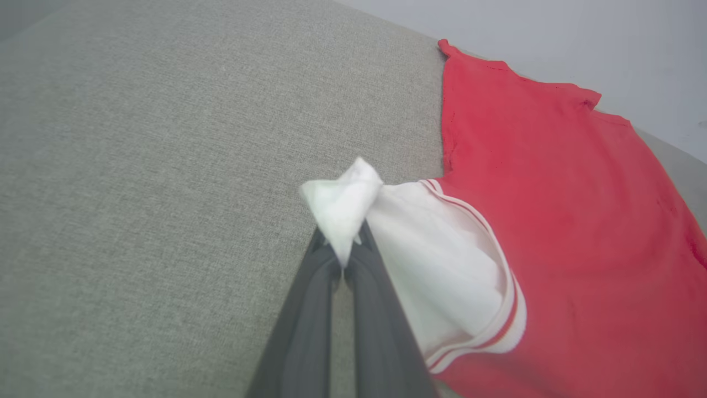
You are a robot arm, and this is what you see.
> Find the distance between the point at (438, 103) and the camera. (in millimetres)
281 millimetres
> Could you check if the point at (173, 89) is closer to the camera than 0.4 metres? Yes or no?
yes
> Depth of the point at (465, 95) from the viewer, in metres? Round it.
0.30 metres
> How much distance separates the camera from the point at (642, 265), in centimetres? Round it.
23 centimetres
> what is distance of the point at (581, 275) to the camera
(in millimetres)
212 millimetres
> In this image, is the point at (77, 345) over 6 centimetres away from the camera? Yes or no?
yes
